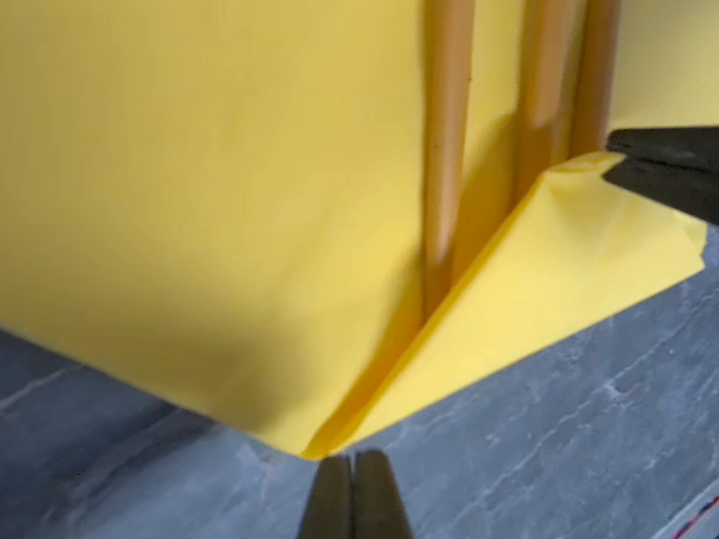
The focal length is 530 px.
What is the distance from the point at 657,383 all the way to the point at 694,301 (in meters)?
0.03

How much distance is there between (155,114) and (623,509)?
226 mm

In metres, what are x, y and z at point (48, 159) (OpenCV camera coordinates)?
(-0.046, -0.016, 0.076)

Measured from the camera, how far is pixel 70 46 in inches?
2.87

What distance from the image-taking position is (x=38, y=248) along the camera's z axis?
0.08 meters

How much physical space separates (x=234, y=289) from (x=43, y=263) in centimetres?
3.2

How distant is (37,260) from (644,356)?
0.20 meters

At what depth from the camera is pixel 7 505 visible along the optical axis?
3.78 inches

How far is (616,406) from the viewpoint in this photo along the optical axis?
0.20m

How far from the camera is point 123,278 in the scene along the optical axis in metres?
0.09

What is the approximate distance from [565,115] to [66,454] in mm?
129

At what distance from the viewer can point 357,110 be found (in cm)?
10.1

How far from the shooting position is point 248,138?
3.57 inches

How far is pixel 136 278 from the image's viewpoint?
0.09 m

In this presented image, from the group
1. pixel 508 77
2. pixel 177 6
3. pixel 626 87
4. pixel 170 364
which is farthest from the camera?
pixel 626 87

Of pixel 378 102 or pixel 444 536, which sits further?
pixel 444 536

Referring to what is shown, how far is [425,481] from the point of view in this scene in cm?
15.6

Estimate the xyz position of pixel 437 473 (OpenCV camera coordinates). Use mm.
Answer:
(21, 51, 158)

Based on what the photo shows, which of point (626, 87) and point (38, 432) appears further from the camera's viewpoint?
point (626, 87)

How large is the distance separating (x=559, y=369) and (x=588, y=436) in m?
0.04

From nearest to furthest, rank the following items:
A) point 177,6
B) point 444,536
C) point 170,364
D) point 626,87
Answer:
point 177,6, point 170,364, point 626,87, point 444,536

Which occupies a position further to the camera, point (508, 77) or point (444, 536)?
point (444, 536)

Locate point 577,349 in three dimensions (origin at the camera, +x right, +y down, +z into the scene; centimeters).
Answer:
(6.9, 2.2, 17.7)
